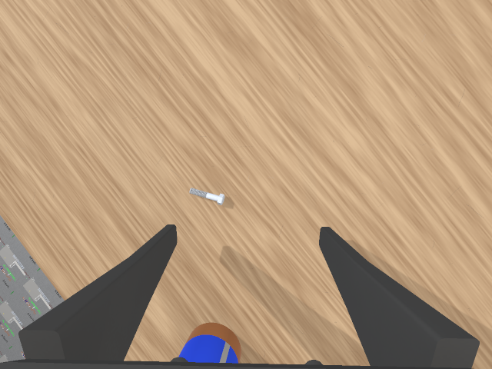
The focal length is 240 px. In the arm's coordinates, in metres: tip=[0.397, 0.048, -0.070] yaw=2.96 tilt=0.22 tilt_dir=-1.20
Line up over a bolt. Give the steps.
Bolt: pixel (208, 195)
Spot straight below the gripper: (251, 227)
Offset right in the image ≈ -0.034 m
Offset up in the image ≈ 0.025 m
Image right, in the arm's axes = (cos(yaw), sin(yaw)) = (cos(2.96), sin(2.96)) = (-0.984, 0.181)
Image up, in the arm's axes = (-sin(yaw), cos(yaw)) = (-0.181, -0.984)
Move = offset right * image right + offset up * image up = -0.034 * (-0.984, 0.181) + 0.025 * (-0.181, -0.984) = (0.029, -0.031) m
Target = tip + move = (0.397, 0.048) + (0.029, -0.031) = (0.426, 0.017) m
Distance to move = sqrt(0.029^2 + (-0.031)^2) = 0.042 m
Lined up already (within 0.02 m)? 0.042 >= 0.02, so no
